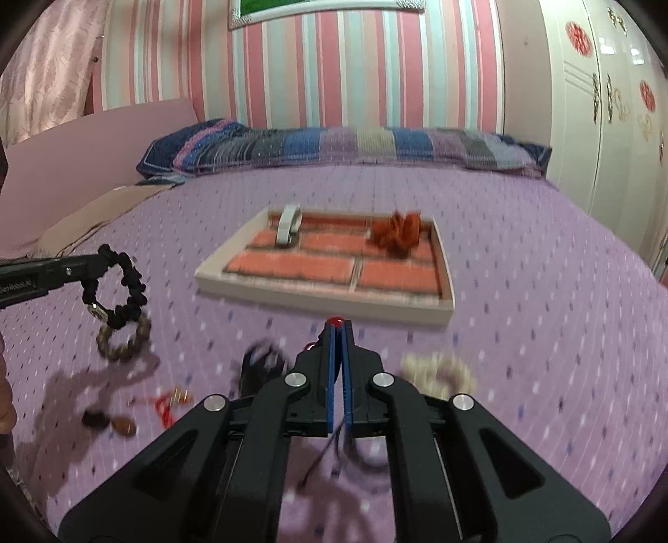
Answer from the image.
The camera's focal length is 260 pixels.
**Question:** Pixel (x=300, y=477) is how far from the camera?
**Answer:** 140 millimetres

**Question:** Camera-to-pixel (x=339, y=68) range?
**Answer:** 1321 millimetres

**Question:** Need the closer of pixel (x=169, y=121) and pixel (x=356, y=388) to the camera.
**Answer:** Pixel (x=356, y=388)

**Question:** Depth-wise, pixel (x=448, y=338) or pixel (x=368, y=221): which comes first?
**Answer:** Pixel (x=448, y=338)

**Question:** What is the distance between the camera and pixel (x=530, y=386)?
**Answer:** 178 millimetres

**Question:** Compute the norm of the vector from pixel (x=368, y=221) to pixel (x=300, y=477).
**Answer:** 420 millimetres

